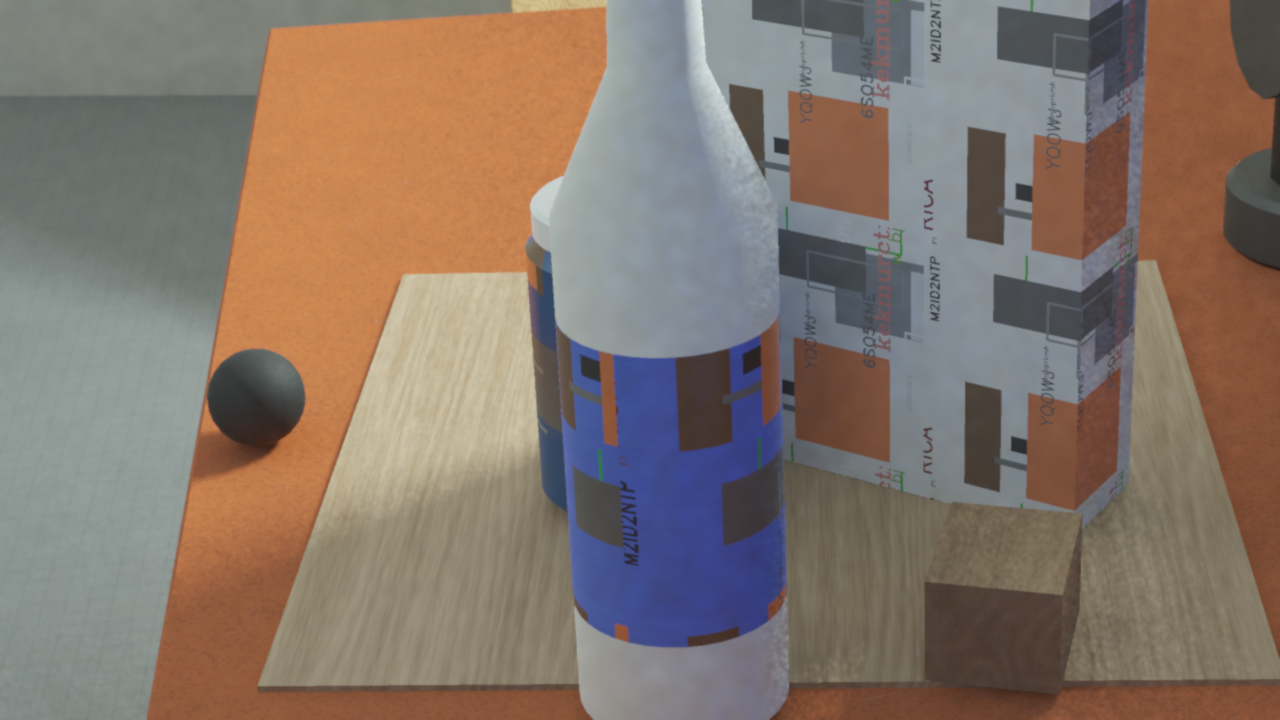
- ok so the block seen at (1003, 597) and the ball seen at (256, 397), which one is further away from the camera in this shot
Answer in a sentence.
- Comparing the block seen at (1003, 597) with the ball seen at (256, 397), the object at greater depth is the ball.
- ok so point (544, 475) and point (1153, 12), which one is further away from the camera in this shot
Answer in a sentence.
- Comparing point (544, 475) with point (1153, 12), the object at greater depth is point (1153, 12).
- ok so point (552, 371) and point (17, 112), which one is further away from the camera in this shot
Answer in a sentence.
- Comparing point (552, 371) with point (17, 112), the object at greater depth is point (17, 112).
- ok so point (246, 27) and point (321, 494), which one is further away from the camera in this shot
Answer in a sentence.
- Comparing point (246, 27) with point (321, 494), the object at greater depth is point (246, 27).
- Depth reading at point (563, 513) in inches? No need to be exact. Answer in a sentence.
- Point (563, 513) lies at roughly 42 inches from the camera.
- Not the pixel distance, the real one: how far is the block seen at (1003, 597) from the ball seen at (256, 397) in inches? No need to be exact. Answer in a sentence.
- A straight line from the block seen at (1003, 597) to the ball seen at (256, 397) would be 14 inches long.
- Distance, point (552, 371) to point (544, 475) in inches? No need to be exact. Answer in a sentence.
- The estimated distance from point (544, 475) to point (552, 371) is 2 inches.
